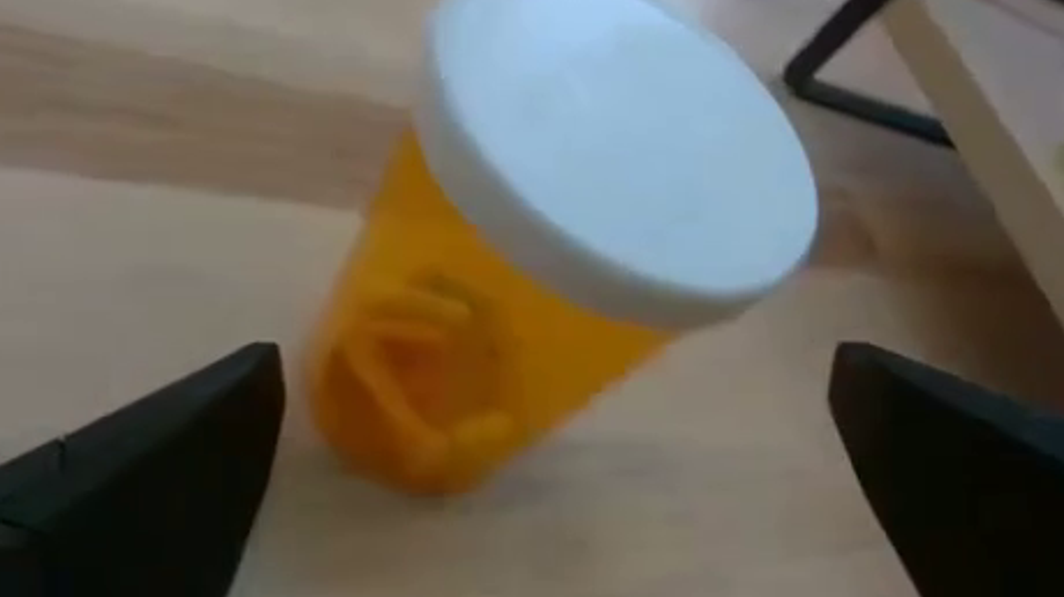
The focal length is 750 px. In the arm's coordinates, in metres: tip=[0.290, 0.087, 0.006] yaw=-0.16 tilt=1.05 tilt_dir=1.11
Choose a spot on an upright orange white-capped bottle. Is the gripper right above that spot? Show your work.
Upright orange white-capped bottle: pixel (537, 255)
Spot straight below the gripper: (557, 380)
Gap right in the picture ≈ -0.025 m
Gap up in the picture ≈ -0.009 m, after correcting for the viewing angle (in raw pixels, the point is above the landing spot)
Picture right, in the arm's axes = (cos(yaw), sin(yaw)) = (cos(-0.16), sin(-0.16)) = (0.987, -0.159)
Picture up, in the arm's axes = (-sin(yaw), cos(yaw)) = (0.159, 0.987)
Move = gap right · picture right + gap up · picture up = -0.025 · (0.987, -0.159) + (-0.009) · (0.159, 0.987) = (-0.026, -0.005) m
New position = tip + move = (0.290, 0.087) + (-0.026, -0.005) = (0.264, 0.082) m
Distance to move = √((-0.026)² + (-0.005)²) = 0.026 m
Lined up (within 0.02 m)? 0.026 ≥ 0.02, so no
